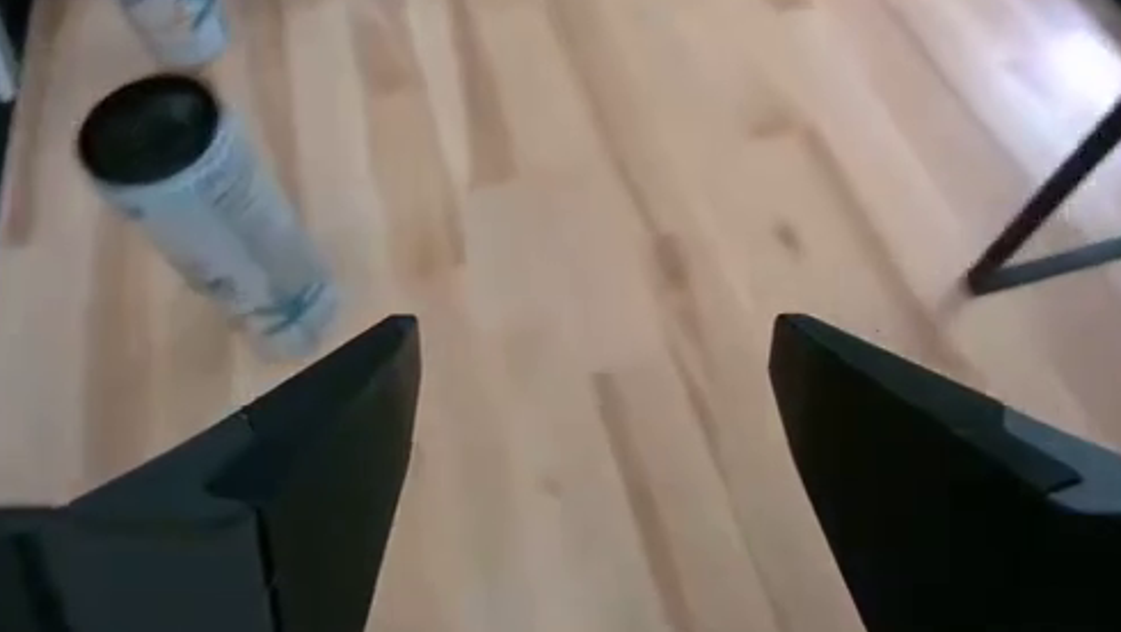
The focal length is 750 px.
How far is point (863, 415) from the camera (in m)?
0.082
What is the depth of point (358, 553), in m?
0.081
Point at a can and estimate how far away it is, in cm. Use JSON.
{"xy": [168, 159], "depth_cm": 26.6}
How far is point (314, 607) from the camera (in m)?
0.069
